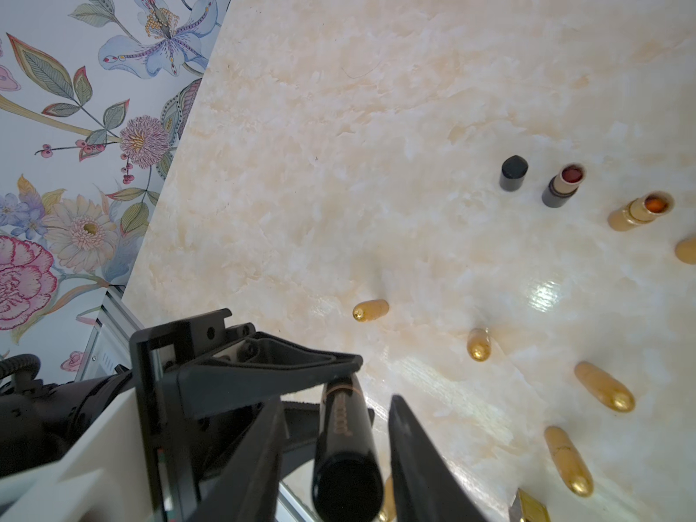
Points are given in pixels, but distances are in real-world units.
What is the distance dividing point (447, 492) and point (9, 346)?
741mm

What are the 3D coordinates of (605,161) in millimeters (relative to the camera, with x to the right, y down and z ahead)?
(230, -84, 270)

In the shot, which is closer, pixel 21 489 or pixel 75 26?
pixel 21 489

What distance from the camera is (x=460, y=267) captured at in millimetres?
310

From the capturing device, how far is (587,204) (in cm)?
27.3

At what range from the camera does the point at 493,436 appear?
0.288m

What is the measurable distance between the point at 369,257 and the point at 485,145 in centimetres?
16.6

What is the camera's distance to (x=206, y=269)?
0.460m

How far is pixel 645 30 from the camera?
266mm

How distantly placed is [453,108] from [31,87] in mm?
565

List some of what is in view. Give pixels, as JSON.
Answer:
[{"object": "cap", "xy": [348, 452]}]

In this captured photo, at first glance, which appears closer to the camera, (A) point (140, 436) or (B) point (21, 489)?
(B) point (21, 489)

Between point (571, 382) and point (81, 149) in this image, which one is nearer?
point (571, 382)

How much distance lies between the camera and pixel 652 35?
26.4 cm

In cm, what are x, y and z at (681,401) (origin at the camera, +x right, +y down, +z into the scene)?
(25.5, 10.0, 24.1)

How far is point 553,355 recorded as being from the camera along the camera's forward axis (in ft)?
0.899

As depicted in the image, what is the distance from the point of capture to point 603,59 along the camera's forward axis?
276 millimetres

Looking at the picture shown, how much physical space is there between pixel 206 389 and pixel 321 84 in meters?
0.396
